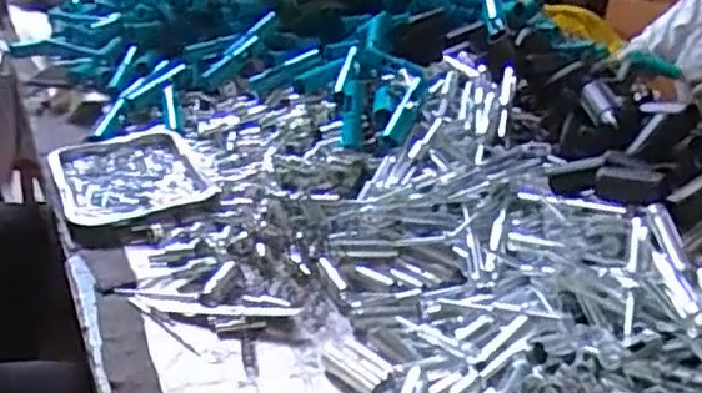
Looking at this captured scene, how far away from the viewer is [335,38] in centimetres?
132.9

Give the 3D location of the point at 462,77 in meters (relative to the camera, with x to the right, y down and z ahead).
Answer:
(0.164, -0.174, 1.131)

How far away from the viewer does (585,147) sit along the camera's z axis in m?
0.883

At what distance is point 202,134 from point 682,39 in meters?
1.222

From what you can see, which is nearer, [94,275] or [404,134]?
[94,275]

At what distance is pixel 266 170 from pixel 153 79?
381mm

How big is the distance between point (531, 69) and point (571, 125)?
16.7 cm

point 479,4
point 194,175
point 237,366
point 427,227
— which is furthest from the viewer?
point 479,4

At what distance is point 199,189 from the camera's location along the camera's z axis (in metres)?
1.015

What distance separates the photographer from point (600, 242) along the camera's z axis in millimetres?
745

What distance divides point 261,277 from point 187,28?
0.681 meters

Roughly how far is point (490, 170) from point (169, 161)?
0.458 metres

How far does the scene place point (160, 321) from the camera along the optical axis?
777 mm

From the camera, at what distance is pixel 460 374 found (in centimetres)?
68.3

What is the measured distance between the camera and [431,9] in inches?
50.55

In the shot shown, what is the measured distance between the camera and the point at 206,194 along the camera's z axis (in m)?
0.999

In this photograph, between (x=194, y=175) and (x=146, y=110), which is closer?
(x=194, y=175)

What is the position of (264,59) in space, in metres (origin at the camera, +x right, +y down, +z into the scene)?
(-0.145, -0.230, 1.288)

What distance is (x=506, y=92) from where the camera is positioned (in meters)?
1.070

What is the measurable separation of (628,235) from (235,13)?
2.826 feet

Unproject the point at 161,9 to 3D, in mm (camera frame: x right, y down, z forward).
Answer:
(-342, -339, 1387)

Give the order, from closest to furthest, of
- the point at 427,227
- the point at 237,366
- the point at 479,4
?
the point at 237,366
the point at 427,227
the point at 479,4

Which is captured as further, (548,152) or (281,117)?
(281,117)
